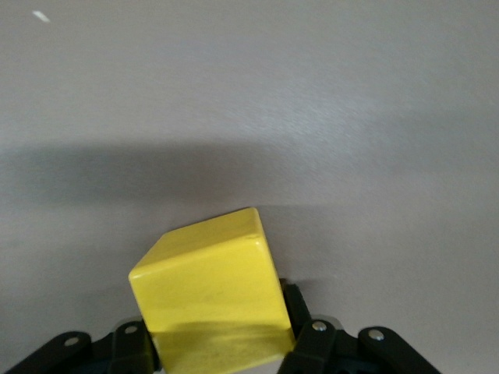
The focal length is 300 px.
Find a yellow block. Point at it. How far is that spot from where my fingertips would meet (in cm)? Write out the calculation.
Where the fingertips would meet: pixel (231, 298), depth: about 16.4 cm
Yellow block: pixel (207, 288), depth: about 10.5 cm
Forward = object depth - fingertip depth = 10.5 - 16.4 = -5.9 cm
Right of the fingertips: about -0.5 cm
Down from the fingertips: about -2.5 cm
Total distance = sqrt(forward^2 + right^2 + down^2) = sqrt((-5.9)^2 + (-0.5)^2 + (-2.5)^2) = 6.4 cm
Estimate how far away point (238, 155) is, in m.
0.146
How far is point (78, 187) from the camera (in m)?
0.143
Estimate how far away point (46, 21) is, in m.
0.133
